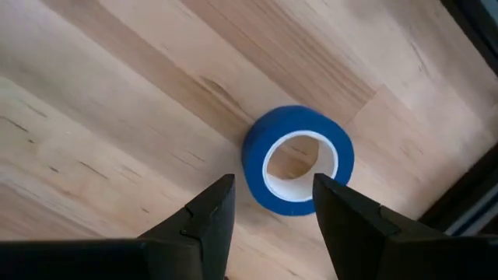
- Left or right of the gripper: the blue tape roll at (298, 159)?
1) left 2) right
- 2)
